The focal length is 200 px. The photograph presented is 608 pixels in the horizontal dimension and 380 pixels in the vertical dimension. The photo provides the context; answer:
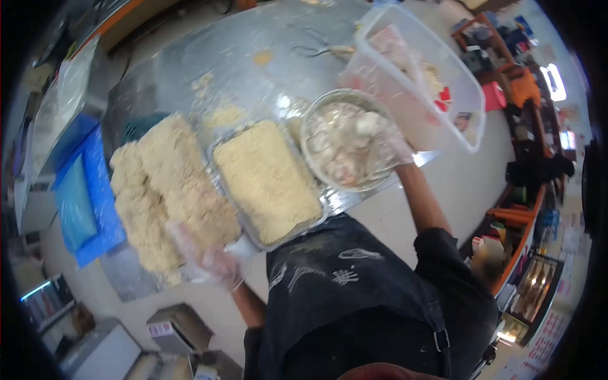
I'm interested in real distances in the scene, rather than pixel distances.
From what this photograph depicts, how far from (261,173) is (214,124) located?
0.20 m

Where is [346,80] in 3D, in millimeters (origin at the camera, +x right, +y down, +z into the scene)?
(131, -299, 473)

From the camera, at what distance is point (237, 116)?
504mm

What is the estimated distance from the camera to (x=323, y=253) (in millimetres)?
325

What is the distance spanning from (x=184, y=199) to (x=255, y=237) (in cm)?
20.5

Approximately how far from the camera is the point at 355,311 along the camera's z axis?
7.27 inches

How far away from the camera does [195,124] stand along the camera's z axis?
1.575ft

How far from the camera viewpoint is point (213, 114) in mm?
485

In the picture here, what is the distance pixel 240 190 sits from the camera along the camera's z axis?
476mm

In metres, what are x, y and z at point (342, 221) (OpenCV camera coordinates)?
(0.106, 0.081, 0.472)

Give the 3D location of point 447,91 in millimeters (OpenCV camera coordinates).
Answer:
(472, -311, 434)

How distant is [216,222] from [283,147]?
240mm

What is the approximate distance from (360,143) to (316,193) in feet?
0.56

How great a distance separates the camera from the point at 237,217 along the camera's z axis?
44.7cm

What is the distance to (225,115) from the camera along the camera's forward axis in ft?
1.62

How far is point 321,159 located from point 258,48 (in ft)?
1.38

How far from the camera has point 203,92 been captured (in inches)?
18.80

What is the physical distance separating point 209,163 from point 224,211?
127mm
